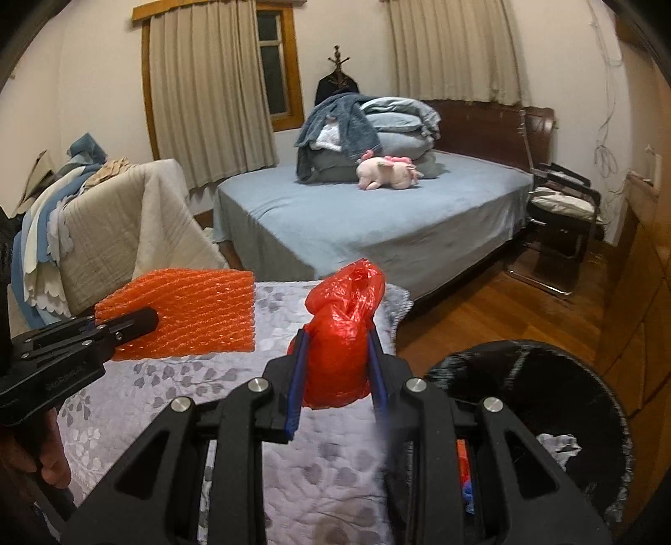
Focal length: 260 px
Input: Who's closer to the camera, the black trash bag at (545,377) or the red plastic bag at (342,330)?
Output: red plastic bag
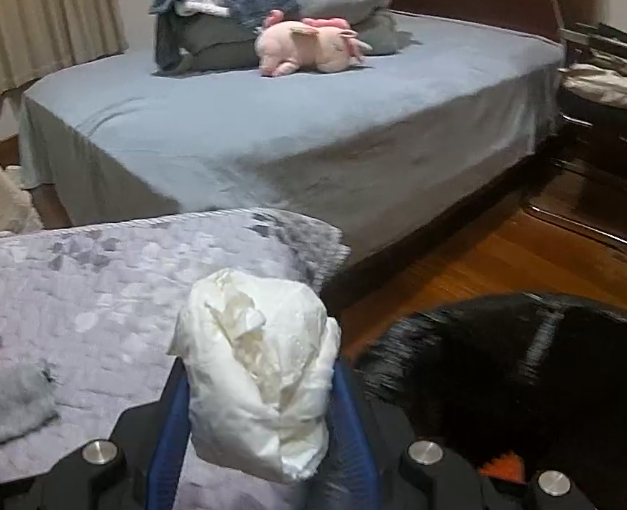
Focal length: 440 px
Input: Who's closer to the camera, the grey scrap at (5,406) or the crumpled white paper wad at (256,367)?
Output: crumpled white paper wad
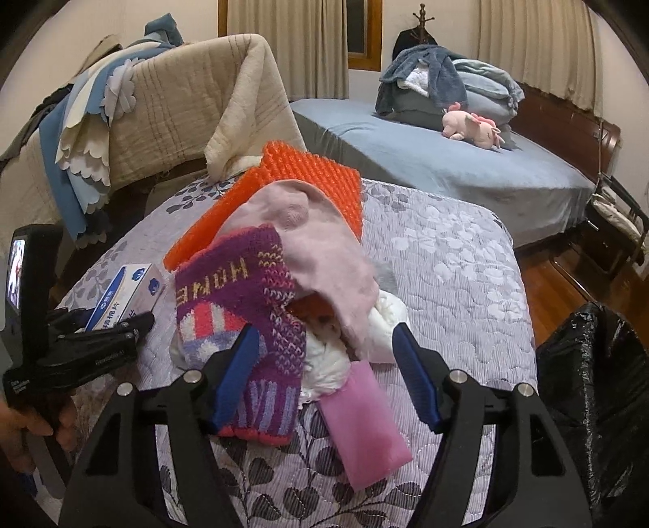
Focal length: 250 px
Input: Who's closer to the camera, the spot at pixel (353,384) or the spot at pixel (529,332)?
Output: spot at pixel (353,384)
